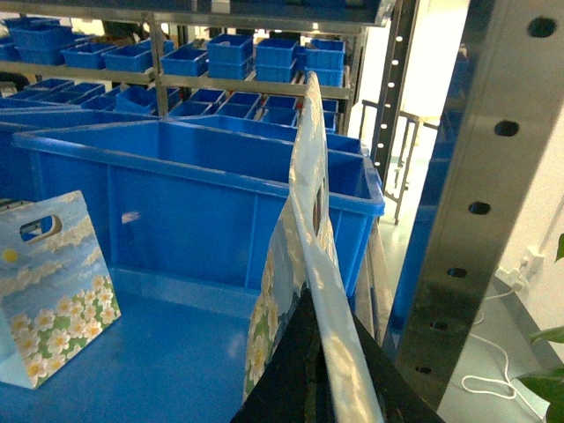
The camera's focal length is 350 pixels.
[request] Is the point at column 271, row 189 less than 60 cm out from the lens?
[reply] yes
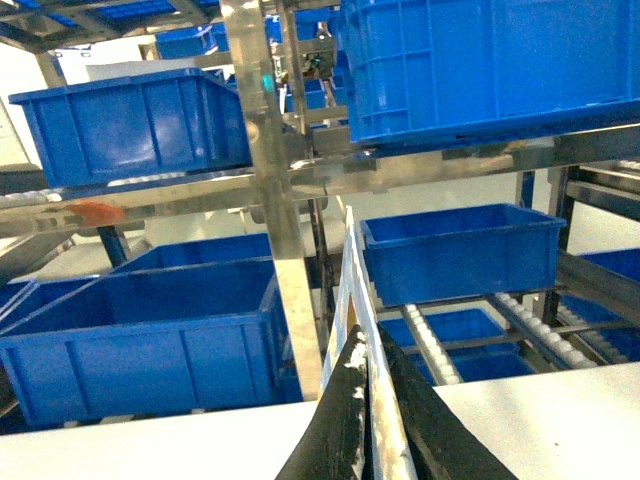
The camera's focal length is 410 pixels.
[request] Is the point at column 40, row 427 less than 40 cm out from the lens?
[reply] no
